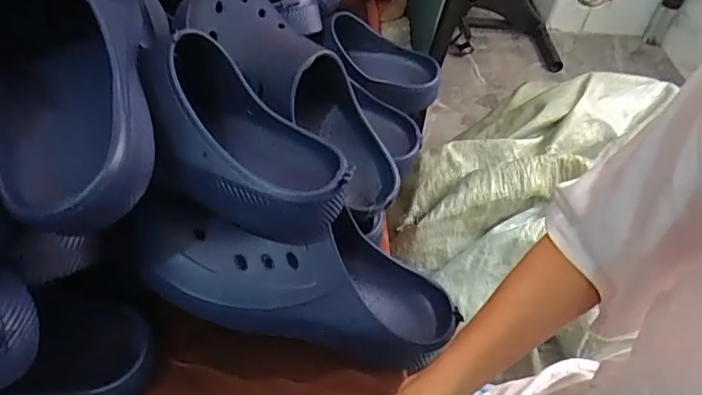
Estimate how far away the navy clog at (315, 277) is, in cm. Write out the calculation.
Edges: (134, 227), (455, 313)
True size ≈ 27.4 cm
Size in pixels = sqrt((455 - 134)^2 + (313 - 227)^2) = 332 px
Focal length ≈ 540 px
Depth = focal length * true size / size in pixels = 540 * 27.4 / 332 = 44.6 cm
